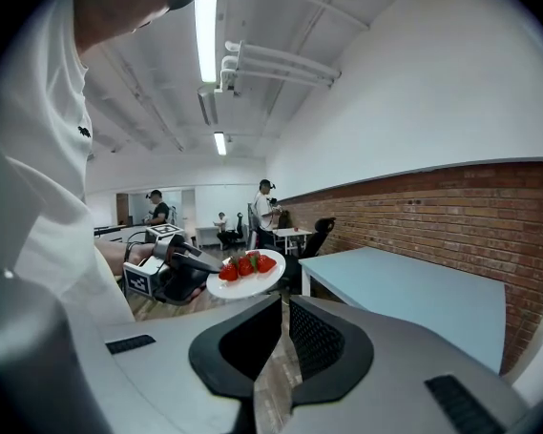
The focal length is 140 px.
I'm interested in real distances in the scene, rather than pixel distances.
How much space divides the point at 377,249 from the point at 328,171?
1072 mm

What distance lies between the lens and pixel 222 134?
2906 mm

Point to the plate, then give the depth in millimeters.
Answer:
(255, 281), 249 millimeters

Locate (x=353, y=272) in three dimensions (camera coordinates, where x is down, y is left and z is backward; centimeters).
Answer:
(33.8, -49.8, -76.4)

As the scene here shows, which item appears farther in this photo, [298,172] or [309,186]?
[298,172]

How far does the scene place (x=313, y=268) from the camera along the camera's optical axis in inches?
35.19

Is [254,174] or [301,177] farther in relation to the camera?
[254,174]

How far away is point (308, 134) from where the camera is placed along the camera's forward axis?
2.080m

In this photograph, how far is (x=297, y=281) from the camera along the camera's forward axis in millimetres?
1635

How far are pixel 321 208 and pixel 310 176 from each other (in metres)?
0.508

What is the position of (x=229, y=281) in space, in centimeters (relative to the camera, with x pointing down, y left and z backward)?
(12.3, 8.2, -25.8)

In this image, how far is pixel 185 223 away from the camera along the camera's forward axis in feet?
14.145

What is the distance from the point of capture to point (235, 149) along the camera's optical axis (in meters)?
4.274

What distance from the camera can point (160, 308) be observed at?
4.819 feet

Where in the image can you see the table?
[416,299]

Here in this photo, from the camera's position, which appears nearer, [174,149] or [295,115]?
[295,115]

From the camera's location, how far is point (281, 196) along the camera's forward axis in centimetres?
339.1

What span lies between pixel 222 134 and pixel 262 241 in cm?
249.6

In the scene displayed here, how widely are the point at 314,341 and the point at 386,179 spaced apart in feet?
4.774
